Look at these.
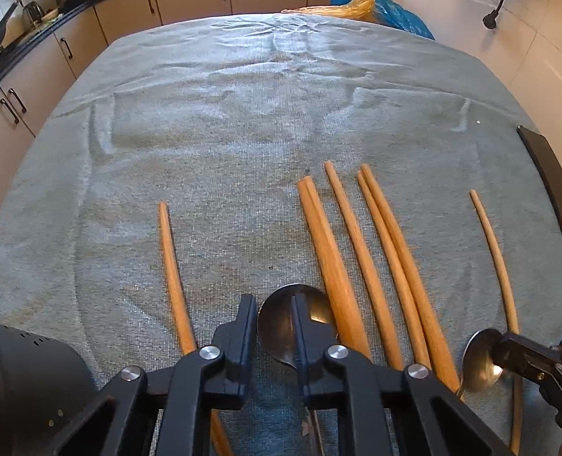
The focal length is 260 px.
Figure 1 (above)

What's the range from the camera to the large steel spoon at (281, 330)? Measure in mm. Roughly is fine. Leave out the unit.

115

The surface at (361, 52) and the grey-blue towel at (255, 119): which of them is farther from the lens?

surface at (361, 52)

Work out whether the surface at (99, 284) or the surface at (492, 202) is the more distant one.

surface at (492, 202)

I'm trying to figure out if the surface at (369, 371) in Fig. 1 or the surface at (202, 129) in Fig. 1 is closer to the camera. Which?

surface at (369, 371) in Fig. 1

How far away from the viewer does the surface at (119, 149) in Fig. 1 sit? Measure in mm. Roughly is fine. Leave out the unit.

176

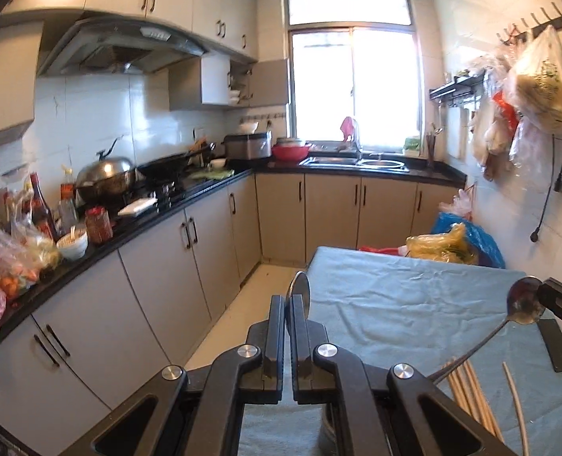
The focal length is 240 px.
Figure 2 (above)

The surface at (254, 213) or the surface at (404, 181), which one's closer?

surface at (404, 181)

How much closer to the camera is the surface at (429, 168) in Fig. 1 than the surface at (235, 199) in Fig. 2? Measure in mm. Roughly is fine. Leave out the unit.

1279

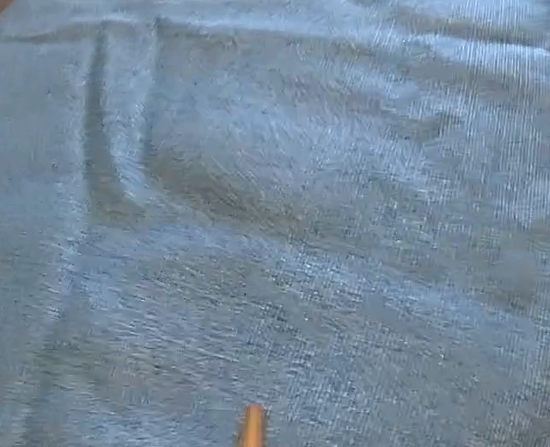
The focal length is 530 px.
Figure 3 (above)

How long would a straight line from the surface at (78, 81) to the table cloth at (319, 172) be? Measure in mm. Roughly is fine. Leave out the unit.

119

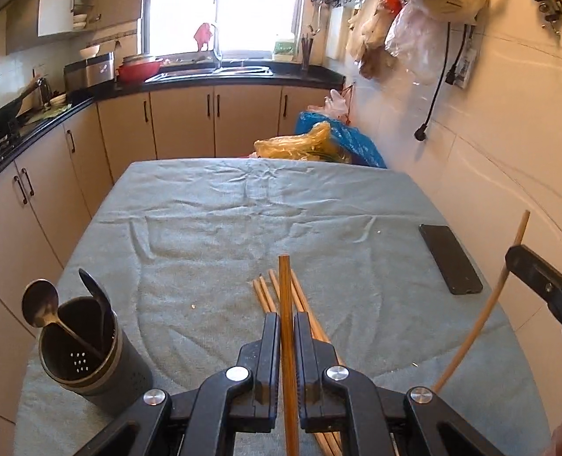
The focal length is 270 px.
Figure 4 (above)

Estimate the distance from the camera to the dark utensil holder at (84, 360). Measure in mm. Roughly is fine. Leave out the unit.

176

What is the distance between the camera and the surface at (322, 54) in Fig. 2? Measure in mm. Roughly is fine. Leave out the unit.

1754

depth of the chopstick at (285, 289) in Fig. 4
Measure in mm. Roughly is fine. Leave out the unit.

119

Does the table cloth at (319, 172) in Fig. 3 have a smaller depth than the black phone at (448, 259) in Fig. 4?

Yes.

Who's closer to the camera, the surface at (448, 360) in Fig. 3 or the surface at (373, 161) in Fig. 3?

surface at (448, 360) in Fig. 3

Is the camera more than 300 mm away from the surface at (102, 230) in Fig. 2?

Yes.

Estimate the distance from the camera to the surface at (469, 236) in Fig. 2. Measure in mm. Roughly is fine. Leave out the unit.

819

